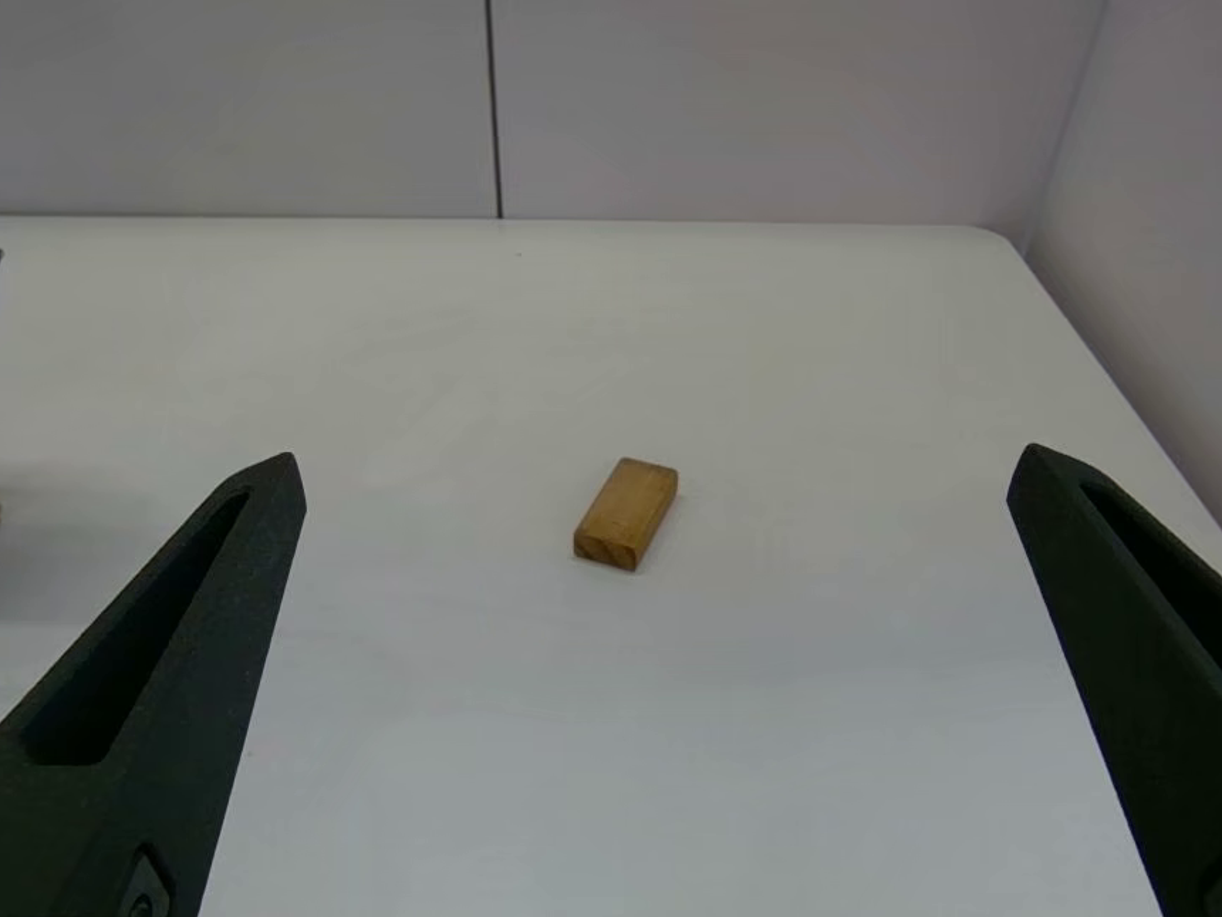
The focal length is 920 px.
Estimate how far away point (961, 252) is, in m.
0.63
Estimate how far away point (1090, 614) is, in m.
0.10
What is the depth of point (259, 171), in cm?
62.8
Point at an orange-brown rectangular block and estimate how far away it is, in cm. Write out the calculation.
Position in the image: (614, 535)
Edges: (596, 497), (656, 528)
Span in the image = sqrt((656 - 596)**2 + (528 - 497)**2) = 68 px
Real span ~ 2.9 cm
Depth = focal length * real span / span in the image = 920 * 2.9 / 68 = 39.2 cm
